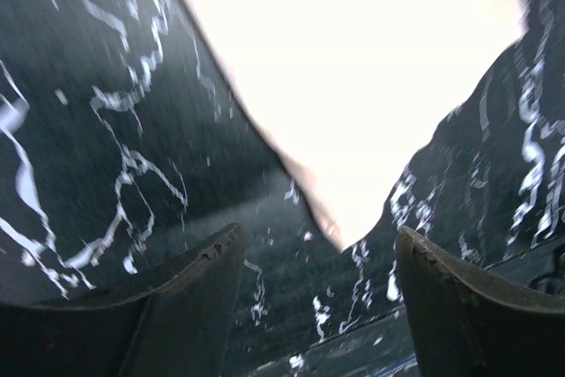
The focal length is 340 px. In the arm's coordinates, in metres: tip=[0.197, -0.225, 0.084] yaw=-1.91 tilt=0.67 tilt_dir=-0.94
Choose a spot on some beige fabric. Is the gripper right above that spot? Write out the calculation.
Beige fabric: pixel (351, 71)
Spot straight below the gripper: (274, 186)
Error right in the image ≈ 0.046 m
Error up in the image ≈ 0.067 m
Image right, in the arm's axes = (cos(yaw), sin(yaw)) = (cos(-1.91), sin(-1.91)) = (-0.333, -0.943)
Image up, in the arm's axes = (-sin(yaw), cos(yaw)) = (0.943, -0.333)
Move = error right × image right + error up × image up = 0.046 × (-0.333, -0.943) + 0.067 × (0.943, -0.333) = (0.048, -0.066) m
Goal = tip + move = (0.197, -0.225) + (0.048, -0.066) = (0.245, -0.291) m
Length of the move = √(0.048² + (-0.066)²) = 0.082 m
Lined up (within 0.02 m)? 0.082 ≥ 0.02, so no
